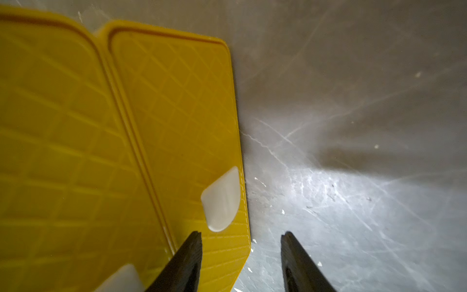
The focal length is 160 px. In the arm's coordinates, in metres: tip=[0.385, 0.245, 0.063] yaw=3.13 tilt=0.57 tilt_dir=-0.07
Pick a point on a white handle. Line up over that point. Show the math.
White handle: at (222, 199)
Going straight down, the gripper lands at: (273, 187)
Gap right in the picture ≈ -0.024 m
Gap up in the picture ≈ 0.004 m
Picture right, in the arm's axes = (cos(yaw), sin(yaw)) = (cos(3.13), sin(3.13)) = (-1.000, 0.012)
Picture up, in the arm's axes = (-sin(yaw), cos(yaw)) = (-0.012, -1.000)
Move = gap right × picture right + gap up × picture up = -0.024 × (-1.000, 0.012) + 0.004 × (-0.012, -1.000) = (0.024, -0.004) m
Goal = tip + move = (0.385, 0.245) + (0.024, -0.004) = (0.409, 0.241) m
Distance to move = √(0.024² + (-0.004)²) = 0.024 m
Lined up already (within 0.02 m)? 0.024 ≥ 0.02, so no
